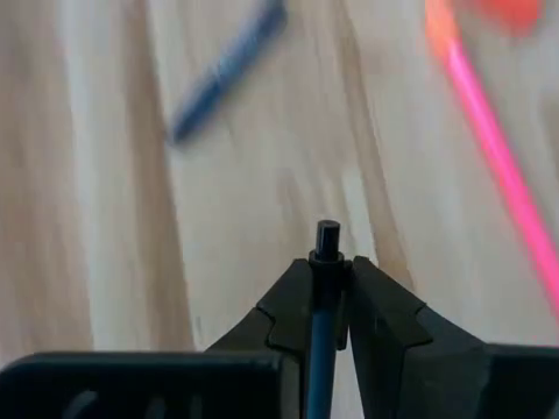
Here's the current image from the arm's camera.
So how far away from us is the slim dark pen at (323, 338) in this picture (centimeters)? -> 9.8 cm.
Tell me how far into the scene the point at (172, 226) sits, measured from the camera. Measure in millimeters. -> 177 mm from the camera.
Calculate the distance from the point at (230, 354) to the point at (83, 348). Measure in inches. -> I'd say 6.4 in.
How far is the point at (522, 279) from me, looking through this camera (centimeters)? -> 17.1 cm, roughly.
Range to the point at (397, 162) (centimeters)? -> It's about 17.9 cm away.
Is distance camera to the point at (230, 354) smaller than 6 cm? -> yes
